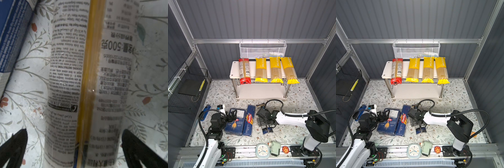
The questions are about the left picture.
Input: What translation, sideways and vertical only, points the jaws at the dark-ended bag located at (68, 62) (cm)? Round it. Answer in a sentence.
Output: To center the dark-ended bag located at (68, 62) on the tool axis, the gripper moves 0 cm to the left and 6 cm up.
